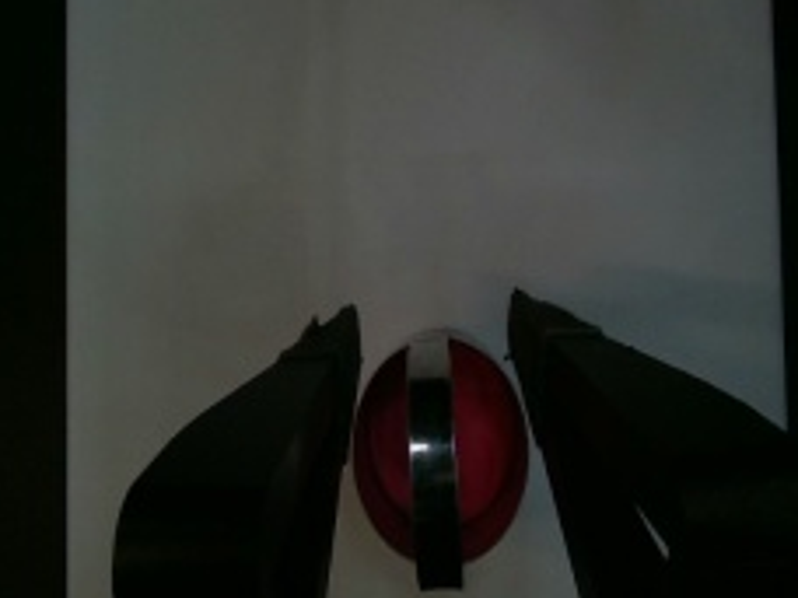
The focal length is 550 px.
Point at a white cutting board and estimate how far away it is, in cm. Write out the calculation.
Pixel: (414, 75)
Edges: (71, 239), (775, 239)
Span in the image = 775 - 71 = 704 px
True span ≈ 28.2 cm
Distance = focal length * true span / span in the image = 550 * 28.2 / 704 = 22.0 cm
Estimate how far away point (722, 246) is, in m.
0.207
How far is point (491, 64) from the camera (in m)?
0.220
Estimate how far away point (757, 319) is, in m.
0.205
